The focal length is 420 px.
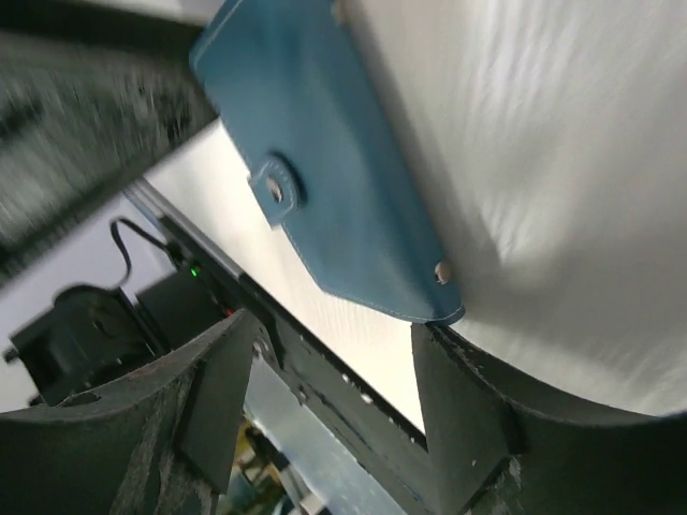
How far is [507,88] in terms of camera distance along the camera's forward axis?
0.086m

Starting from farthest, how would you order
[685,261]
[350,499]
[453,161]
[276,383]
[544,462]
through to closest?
[350,499]
[276,383]
[453,161]
[685,261]
[544,462]

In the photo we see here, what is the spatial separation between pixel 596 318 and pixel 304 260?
0.347 feet

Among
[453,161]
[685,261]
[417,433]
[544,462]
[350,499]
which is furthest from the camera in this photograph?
[350,499]

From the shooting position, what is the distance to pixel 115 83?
88 millimetres

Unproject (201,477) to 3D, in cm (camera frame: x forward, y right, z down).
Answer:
(9.2, -3.1, 4.8)

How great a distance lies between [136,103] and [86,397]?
61 millimetres

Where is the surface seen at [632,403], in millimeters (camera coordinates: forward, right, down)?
(104, 72, 36)

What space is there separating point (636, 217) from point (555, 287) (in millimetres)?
28

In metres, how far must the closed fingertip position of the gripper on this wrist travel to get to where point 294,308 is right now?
0.130

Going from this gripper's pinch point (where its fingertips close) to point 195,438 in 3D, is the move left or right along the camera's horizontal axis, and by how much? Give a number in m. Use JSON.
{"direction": "left", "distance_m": 0.027}

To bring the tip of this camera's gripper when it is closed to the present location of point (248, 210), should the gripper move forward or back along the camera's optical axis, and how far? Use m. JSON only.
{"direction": "forward", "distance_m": 0.094}

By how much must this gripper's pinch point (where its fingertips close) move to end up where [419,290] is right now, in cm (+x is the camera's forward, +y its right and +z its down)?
(-2.6, 2.6, -1.2)

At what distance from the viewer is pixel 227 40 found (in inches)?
4.88

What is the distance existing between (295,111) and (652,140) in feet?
0.275

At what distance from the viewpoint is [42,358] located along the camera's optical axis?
30.3 centimetres

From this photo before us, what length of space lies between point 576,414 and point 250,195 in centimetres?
19.4

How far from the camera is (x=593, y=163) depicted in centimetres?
8.1

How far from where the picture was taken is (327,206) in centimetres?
13.3

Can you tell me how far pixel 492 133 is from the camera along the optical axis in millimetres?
94

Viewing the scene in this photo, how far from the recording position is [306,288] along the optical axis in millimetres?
237

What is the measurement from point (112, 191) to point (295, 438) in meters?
0.500

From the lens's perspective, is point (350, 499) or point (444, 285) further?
point (350, 499)

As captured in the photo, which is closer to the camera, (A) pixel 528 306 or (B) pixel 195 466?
(B) pixel 195 466

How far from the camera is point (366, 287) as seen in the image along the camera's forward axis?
144 mm

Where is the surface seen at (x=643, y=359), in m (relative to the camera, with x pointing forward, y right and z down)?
(0.095, 0.069, 0.023)
